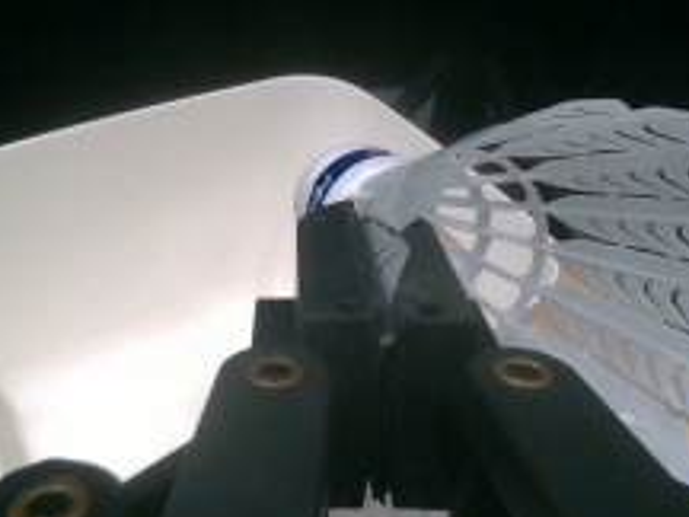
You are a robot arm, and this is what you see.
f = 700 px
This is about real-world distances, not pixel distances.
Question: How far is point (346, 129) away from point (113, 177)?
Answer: roughly 0.121 m

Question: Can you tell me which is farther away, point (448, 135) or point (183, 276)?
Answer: point (448, 135)

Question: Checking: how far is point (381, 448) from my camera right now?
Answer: roughly 0.085 m

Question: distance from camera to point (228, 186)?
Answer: roughly 0.374 m

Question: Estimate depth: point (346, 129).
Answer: roughly 0.361 m

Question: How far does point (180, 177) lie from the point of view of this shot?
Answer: roughly 0.352 m

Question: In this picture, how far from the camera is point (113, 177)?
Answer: roughly 0.327 m

